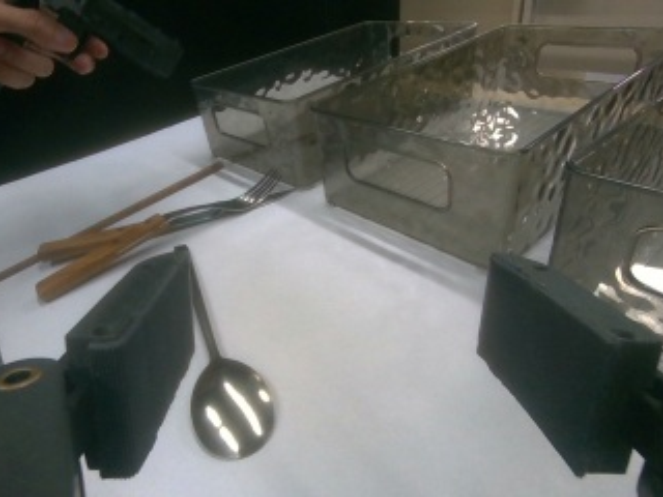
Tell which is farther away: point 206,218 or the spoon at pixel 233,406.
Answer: point 206,218
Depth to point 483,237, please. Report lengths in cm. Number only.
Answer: 26.0
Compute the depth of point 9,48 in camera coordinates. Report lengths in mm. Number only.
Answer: 307
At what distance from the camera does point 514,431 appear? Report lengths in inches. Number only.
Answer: 7.5
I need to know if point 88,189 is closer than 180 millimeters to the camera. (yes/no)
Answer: no
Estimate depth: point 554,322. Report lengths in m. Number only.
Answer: 0.081
